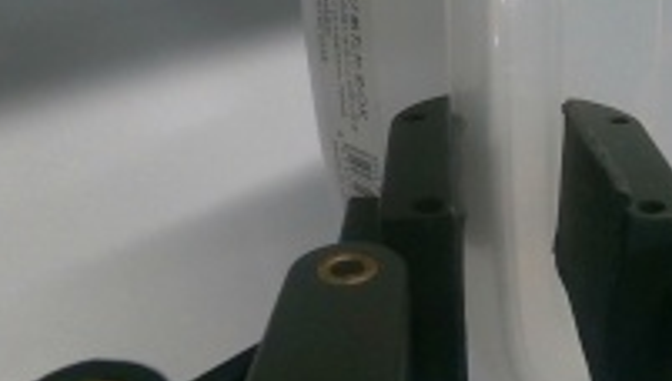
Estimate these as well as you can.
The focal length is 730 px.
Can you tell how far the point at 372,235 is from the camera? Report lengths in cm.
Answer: 8.6 centimetres.
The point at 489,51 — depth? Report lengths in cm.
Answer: 9.9 centimetres.
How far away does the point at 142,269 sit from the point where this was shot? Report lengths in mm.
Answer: 180 millimetres.
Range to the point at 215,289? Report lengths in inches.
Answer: 7.2 inches.
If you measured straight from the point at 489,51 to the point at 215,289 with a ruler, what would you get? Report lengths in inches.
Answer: 4.2 inches.
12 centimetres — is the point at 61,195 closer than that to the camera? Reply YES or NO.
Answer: NO.
